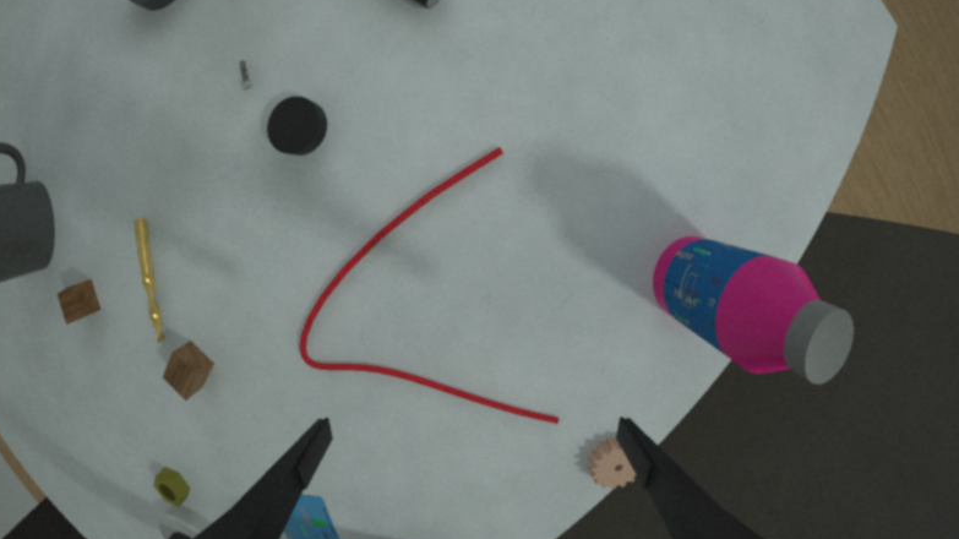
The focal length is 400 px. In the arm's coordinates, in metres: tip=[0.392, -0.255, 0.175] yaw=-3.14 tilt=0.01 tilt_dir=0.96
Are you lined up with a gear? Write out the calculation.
Gear: pixel (609, 464)
Going straight down, the gripper lands at: (475, 337)
Gap right in the image ≈ 0.089 m
Gap up in the image ≈ -0.089 m
Image right, in the arm's axes = (cos(yaw), sin(yaw)) = (cos(-3.14), sin(-3.14)) = (-1.000, -0.002)
Image up, in the arm's axes = (-sin(yaw), cos(yaw)) = (0.002, -1.000)
Move = gap right × image right + gap up × image up = 0.089 × (-1.000, -0.002) + (-0.089) × (0.002, -1.000) = (-0.089, 0.089) m
New position = tip + move = (0.392, -0.255) + (-0.089, 0.089) = (0.303, -0.166) m
Length of the move = √((-0.089)² + 0.089²) = 0.126 m
Lined up (within 0.02 m)? 0.126 ≥ 0.02, so no
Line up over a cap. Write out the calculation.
Cap: pixel (297, 126)
Going straight down, the gripper lands at: (475, 337)
Gap right in the image ≈ -0.098 m
Gap up in the image ≈ 0.121 m
Image right, in the arm's axes = (cos(yaw), sin(yaw)) = (cos(-3.14), sin(-3.14)) = (-1.000, -0.002)
Image up, in the arm's axes = (-sin(yaw), cos(yaw)) = (0.002, -1.000)
Move = gap right × image right + gap up × image up = -0.098 × (-1.000, -0.002) + 0.121 × (0.002, -1.000) = (0.098, -0.121) m
New position = tip + move = (0.392, -0.255) + (0.098, -0.121) = (0.490, -0.376) m
Length of the move = √(0.098² + (-0.121)²) = 0.156 m
Lined up to begin with (within 0.02 m)? 0.156 ≥ 0.02, so no
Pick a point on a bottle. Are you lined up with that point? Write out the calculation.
Bottle: pixel (752, 308)
Going straight down, the gripper lands at: (475, 337)
Gap right in the image ≈ 0.110 m
Gap up in the image ≈ 0.044 m
Image right, in the arm's axes = (cos(yaw), sin(yaw)) = (cos(-3.14), sin(-3.14)) = (-1.000, -0.002)
Image up, in the arm's axes = (-sin(yaw), cos(yaw)) = (0.002, -1.000)
Move = gap right × image right + gap up × image up = 0.110 × (-1.000, -0.002) + 0.044 × (0.002, -1.000) = (-0.110, -0.044) m
New position = tip + move = (0.392, -0.255) + (-0.110, -0.044) = (0.282, -0.299) m
Length of the move = √((-0.110)² + (-0.044)²) = 0.118 m
Lined up (within 0.02 m)? 0.118 ≥ 0.02, so no
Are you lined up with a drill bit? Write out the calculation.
Drill bit: pixel (147, 273)
Going straight down, the gripper lands at: (475, 337)
Gap right in the image ≈ -0.231 m
Gap up in the image ≈ 0.038 m
Image right, in the arm's axes = (cos(yaw), sin(yaw)) = (cos(-3.14), sin(-3.14)) = (-1.000, -0.002)
Image up, in the arm's axes = (-sin(yaw), cos(yaw)) = (0.002, -1.000)
Move = gap right × image right + gap up × image up = -0.231 × (-1.000, -0.002) + 0.038 × (0.002, -1.000) = (0.231, -0.038) m
New position = tip + move = (0.392, -0.255) + (0.231, -0.038) = (0.623, -0.293) m
Length of the move = √(0.231² + (-0.038)²) = 0.234 m
Lined up (within 0.02 m)? 0.234 ≥ 0.02, so no
